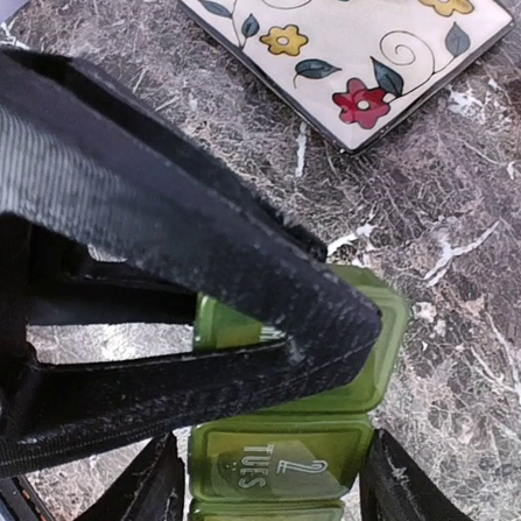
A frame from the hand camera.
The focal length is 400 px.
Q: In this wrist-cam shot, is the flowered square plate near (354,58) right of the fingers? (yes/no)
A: Yes
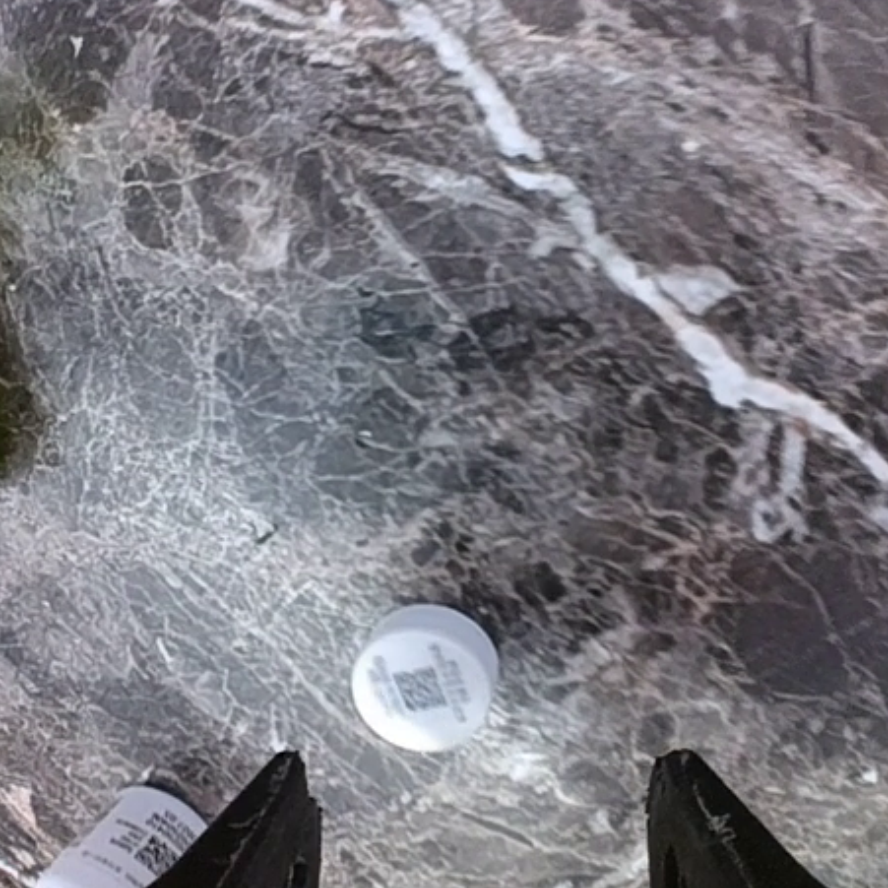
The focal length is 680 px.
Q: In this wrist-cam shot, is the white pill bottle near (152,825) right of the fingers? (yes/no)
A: No
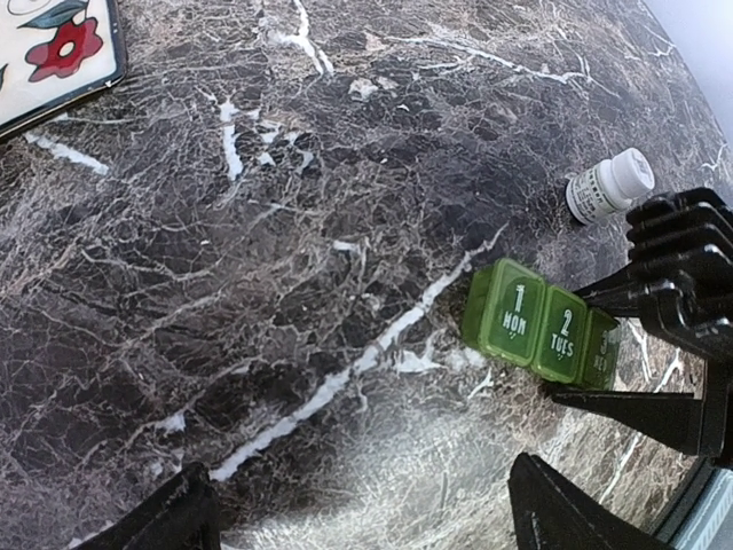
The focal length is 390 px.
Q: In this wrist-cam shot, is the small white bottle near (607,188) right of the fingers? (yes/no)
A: Yes
